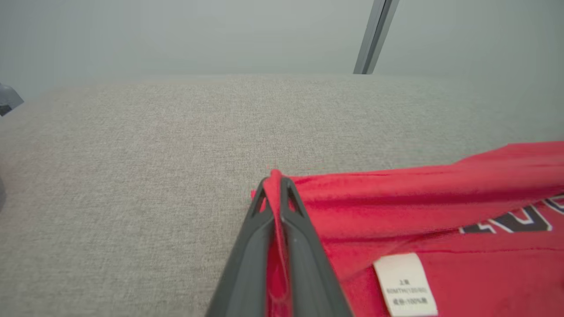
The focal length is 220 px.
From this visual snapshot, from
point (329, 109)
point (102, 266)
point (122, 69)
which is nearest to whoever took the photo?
point (102, 266)

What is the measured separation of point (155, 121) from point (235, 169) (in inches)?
4.35

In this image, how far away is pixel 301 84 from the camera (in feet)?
0.966

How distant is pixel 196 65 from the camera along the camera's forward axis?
533 mm

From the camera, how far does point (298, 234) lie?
7.0 centimetres

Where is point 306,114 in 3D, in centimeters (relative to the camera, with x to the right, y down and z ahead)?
(2.7, -4.1, 23.3)

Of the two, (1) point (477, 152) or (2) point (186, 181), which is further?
(1) point (477, 152)

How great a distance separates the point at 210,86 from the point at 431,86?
12.64 inches

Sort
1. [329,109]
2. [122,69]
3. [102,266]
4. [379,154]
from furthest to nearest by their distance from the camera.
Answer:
[122,69] > [329,109] > [379,154] > [102,266]

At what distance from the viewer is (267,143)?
0.197 m

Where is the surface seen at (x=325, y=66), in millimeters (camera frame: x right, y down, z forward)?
(118, -230, 578)

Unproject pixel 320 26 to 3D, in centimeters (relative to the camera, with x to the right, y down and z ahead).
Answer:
(9.1, -29.6, 50.3)

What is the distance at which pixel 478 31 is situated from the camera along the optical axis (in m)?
0.546

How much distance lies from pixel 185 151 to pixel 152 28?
0.434 m

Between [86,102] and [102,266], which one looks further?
[86,102]

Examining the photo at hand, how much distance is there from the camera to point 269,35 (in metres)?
0.504

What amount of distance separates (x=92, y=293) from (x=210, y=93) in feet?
0.703

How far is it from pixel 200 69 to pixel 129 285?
1.718ft

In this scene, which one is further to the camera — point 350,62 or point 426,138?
point 350,62

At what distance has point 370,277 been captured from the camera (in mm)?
116

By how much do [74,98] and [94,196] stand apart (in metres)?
0.189

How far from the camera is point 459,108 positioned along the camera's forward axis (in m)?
0.272

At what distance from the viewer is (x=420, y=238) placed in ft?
0.437
